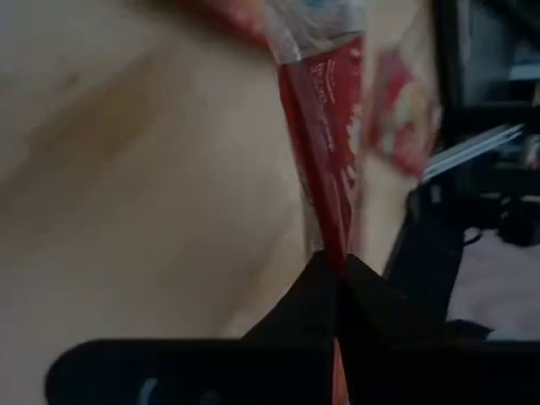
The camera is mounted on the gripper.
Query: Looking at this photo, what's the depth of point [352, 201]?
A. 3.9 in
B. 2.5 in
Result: A
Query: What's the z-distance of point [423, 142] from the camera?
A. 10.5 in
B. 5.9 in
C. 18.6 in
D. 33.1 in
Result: C
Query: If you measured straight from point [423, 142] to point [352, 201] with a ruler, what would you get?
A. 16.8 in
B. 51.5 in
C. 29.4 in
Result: A
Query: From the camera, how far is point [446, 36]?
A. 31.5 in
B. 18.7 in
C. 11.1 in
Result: B
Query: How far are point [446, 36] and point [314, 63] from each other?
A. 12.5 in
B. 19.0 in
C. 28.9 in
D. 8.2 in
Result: B
